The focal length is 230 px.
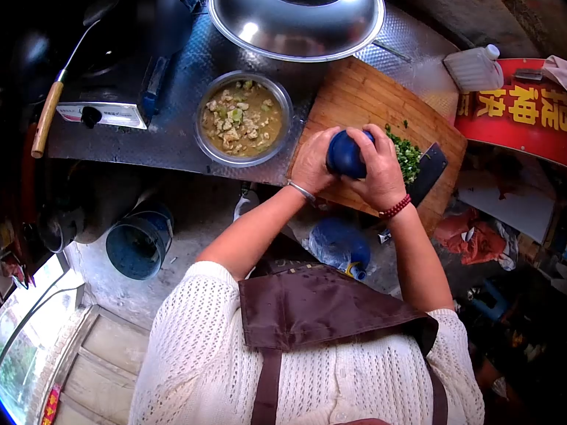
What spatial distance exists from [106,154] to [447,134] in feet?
2.823

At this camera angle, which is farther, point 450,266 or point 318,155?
point 450,266

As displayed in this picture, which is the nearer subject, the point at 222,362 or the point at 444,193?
the point at 222,362

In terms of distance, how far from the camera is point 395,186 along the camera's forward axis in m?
0.326

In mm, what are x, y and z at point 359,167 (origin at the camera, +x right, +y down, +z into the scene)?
(123, -75, 349)

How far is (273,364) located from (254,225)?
0.222 meters

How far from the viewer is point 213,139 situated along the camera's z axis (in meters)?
0.404

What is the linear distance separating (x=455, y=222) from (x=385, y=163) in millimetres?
1325

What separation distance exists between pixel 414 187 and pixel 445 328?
0.366 m

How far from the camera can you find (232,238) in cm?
32.5

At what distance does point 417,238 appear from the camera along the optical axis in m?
0.311

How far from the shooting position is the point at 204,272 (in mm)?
268

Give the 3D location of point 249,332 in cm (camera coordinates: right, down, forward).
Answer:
(-3.2, 10.6, 17.9)

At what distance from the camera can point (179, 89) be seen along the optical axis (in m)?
0.385

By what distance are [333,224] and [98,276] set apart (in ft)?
5.579

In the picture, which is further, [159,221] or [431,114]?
[159,221]

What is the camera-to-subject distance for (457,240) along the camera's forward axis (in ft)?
3.963

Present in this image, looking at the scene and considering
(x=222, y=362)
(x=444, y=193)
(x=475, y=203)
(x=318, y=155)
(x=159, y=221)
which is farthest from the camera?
(x=475, y=203)

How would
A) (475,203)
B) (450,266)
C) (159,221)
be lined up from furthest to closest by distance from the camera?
(450,266), (475,203), (159,221)

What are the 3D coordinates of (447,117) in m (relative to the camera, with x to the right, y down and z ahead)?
(0.453, -0.272, 0.467)

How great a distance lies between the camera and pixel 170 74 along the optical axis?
1.208 ft

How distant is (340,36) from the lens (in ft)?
1.126

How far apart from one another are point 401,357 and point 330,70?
504mm
